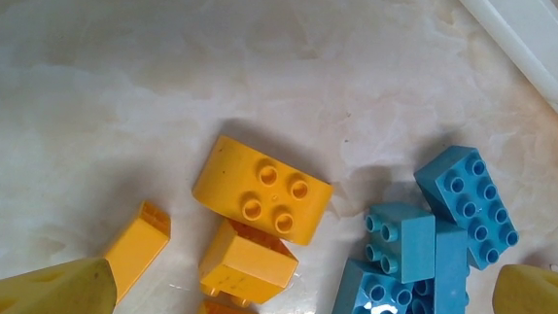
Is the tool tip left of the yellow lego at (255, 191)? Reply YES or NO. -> NO
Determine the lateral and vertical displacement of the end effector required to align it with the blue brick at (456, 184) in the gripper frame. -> The sideways and vertical offset from the gripper's axis to the blue brick at (456, 184) is 8 centimeters to the right and 4 centimeters down.
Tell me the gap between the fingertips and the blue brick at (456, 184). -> The gap is 14 centimeters.
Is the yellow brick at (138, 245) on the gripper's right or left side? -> Left for the yellow brick at (138, 245).
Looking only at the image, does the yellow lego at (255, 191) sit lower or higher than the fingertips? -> The yellow lego at (255, 191) is higher in the image.
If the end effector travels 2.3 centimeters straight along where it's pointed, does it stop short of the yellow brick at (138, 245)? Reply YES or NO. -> YES
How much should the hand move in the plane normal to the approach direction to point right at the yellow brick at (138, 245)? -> It's 6 centimeters to the left and 3 centimeters down in the gripper's frame.
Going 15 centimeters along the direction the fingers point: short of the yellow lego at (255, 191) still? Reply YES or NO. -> NO
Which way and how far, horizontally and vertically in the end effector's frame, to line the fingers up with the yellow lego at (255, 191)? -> The in-plane displacement from the gripper axis to the yellow lego at (255, 191) amounts to 2 centimeters to the left and 2 centimeters down.
